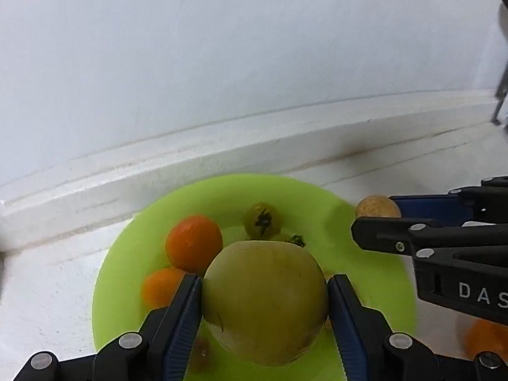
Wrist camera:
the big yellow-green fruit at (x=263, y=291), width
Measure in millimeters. 45 mm
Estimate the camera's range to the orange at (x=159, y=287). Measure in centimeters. 18.3 cm
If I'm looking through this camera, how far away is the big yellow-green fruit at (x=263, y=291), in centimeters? 10.1 cm
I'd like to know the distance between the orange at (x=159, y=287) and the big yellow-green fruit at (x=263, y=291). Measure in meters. 0.107 m
